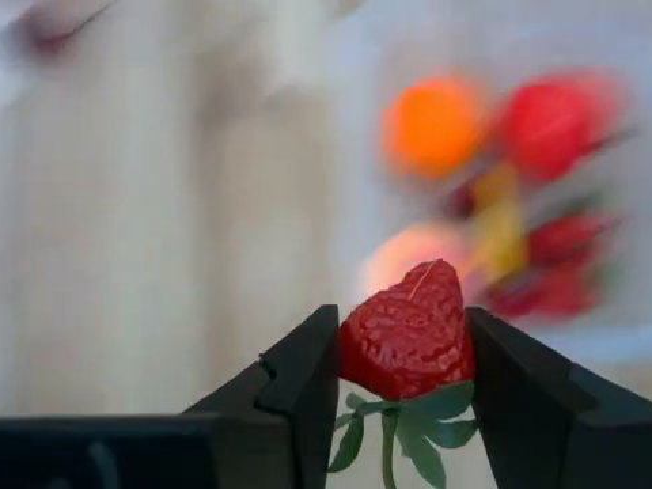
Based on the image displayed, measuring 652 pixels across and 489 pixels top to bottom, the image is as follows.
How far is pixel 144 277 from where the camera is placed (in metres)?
0.23

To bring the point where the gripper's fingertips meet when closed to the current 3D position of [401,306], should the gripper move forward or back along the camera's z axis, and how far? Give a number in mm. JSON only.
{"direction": "back", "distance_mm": 18}

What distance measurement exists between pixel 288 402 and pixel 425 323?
3.7 cm

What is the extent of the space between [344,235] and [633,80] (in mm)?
223

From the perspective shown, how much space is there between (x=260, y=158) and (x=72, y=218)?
0.336 feet

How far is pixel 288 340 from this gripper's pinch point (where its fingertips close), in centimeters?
3.5

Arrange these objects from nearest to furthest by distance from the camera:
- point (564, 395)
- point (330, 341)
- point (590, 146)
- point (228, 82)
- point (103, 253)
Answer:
point (564, 395)
point (330, 341)
point (590, 146)
point (103, 253)
point (228, 82)

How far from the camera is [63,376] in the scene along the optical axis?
0.733 feet

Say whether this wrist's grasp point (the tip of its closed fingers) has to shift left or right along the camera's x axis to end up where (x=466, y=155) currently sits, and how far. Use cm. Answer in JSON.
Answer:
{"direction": "right", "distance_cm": 5.6}

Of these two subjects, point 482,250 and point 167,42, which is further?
point 167,42

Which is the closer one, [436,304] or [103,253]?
[436,304]

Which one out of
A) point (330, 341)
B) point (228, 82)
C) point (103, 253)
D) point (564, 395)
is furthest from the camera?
point (228, 82)

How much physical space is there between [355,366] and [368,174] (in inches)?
7.06

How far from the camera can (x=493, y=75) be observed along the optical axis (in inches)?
10.72

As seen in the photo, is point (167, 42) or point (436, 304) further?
point (167, 42)

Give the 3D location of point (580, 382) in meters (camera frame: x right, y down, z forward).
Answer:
(0.039, 0.021, 0.064)

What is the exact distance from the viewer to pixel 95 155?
0.811 ft

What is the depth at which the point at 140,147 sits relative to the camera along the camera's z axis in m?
0.25

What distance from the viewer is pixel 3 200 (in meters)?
0.24

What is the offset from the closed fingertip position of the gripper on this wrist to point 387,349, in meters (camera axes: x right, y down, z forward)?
(-0.006, 0.000, -0.023)

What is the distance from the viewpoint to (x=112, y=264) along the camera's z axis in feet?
0.77

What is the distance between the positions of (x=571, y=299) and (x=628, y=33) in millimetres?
203

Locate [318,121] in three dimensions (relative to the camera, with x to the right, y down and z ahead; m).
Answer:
(-0.004, -0.072, 0.259)

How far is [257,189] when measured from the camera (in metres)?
0.25

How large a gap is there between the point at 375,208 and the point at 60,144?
175 millimetres

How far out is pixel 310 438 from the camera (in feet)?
0.23

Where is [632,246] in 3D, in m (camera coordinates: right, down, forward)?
(0.187, 0.001, 0.253)
